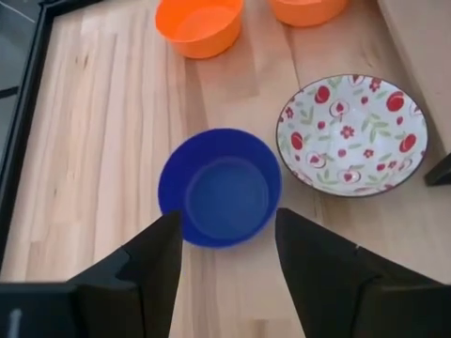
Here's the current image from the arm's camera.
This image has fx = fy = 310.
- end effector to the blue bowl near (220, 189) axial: 21 cm.
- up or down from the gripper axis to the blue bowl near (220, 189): Down.
